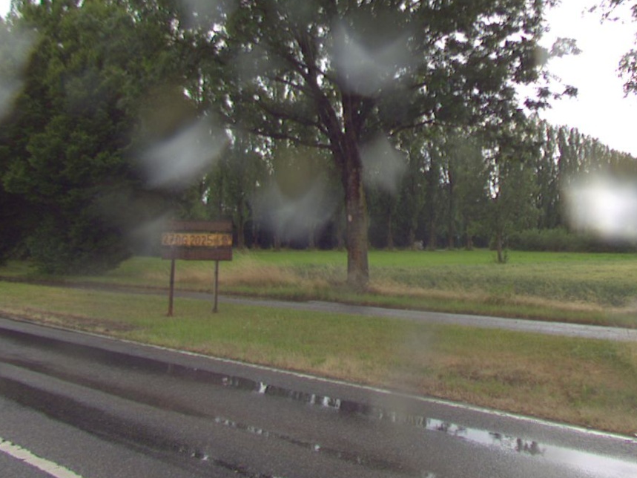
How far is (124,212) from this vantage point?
25.9m

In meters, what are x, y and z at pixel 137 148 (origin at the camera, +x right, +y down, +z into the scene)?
(-6.25, -3.05, 25.93)

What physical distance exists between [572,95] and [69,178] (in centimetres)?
1594

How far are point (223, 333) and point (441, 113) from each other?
8537 mm

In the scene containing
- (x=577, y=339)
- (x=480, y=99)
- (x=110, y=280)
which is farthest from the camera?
(x=110, y=280)

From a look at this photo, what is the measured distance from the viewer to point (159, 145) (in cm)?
2246

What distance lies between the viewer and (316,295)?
1907 centimetres

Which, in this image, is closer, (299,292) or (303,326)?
(303,326)

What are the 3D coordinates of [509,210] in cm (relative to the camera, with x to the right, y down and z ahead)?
(1454, -209, 5570)

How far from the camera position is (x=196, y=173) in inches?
1071

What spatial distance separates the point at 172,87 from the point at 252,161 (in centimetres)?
6074

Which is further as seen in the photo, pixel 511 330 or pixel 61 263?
pixel 61 263

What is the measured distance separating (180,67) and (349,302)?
23.8 feet

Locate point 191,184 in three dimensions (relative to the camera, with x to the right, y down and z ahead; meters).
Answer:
(-4.56, -1.92, 26.95)

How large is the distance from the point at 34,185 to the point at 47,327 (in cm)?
1434

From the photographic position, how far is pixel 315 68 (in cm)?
1926

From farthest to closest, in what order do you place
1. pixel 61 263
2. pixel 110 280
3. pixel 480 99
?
pixel 61 263 → pixel 110 280 → pixel 480 99

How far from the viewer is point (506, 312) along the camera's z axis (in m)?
15.5

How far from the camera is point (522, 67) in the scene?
1784cm

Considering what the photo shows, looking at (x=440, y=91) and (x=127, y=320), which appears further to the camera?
(x=440, y=91)

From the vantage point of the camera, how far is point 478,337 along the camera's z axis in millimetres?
11284

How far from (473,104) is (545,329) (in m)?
7.81

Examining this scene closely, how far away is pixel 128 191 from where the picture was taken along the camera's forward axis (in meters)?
25.4
